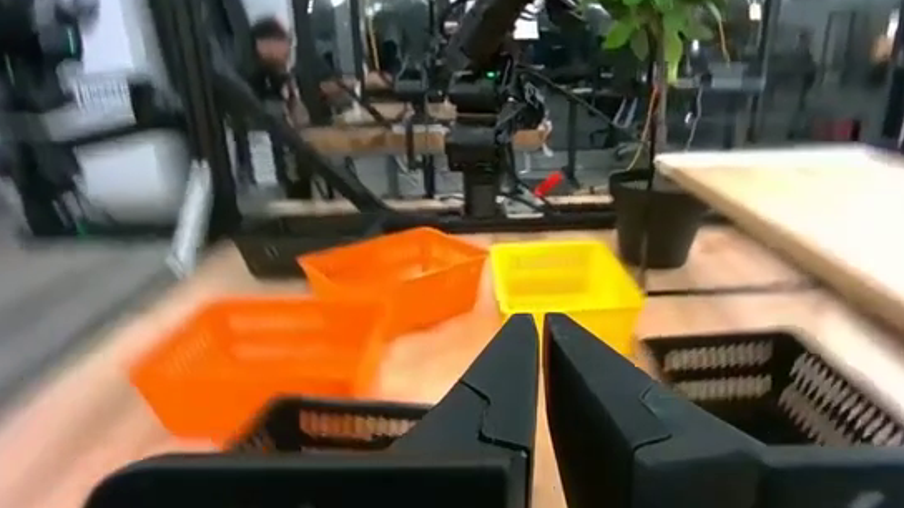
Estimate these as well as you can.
For someone behind the camera facing the same way, is the black basket seen at (755, 377) on their left-hand side?
No.
Would a gripper starting at the right edge of the image have less or more risk of hitting the orange basket seen at (260, 347) than one at the left edge?
Less.
